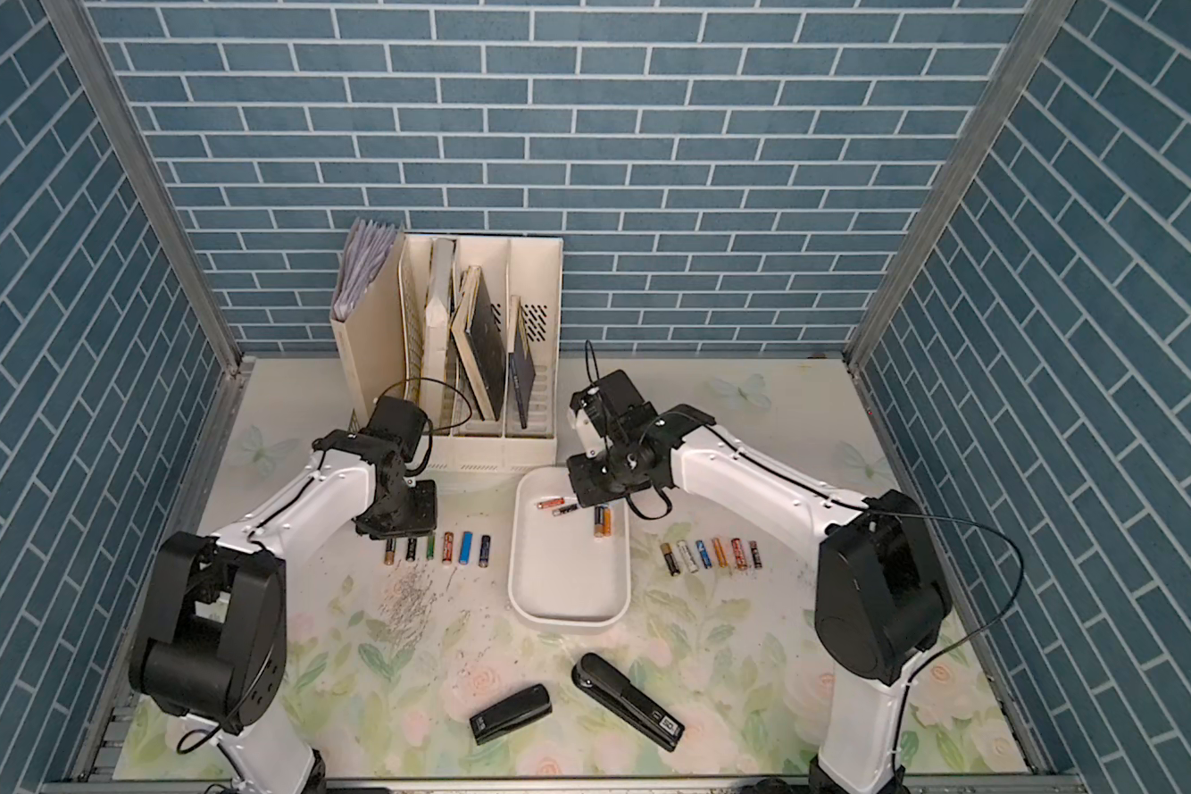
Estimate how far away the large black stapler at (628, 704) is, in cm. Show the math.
Real size ≈ 15.8 cm
Opposite edges: (575, 663), (682, 745)
Size in pixels = √((682 − 575)² + (745 − 663)²) = 135 px
Focal length ≈ 660 px
Distance from the camera = focal length × real size ÷ size in pixels = 660 × 15.8 ÷ 135 = 77.2 cm
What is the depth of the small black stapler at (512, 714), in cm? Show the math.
Real size ≈ 10.6 cm
Opposite edges: (472, 734), (551, 695)
Size in pixels = √((551 − 472)² + (734 − 695)²) = 88 px
Distance from the camera = focal length × real size ÷ size in pixels = 660 × 10.6 ÷ 88 = 79.5 cm
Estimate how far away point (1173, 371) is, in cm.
66.7
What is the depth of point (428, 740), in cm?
81.4
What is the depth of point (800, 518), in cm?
54.2
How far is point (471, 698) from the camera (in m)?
0.846
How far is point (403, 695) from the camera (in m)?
0.846
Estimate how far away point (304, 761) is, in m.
0.646
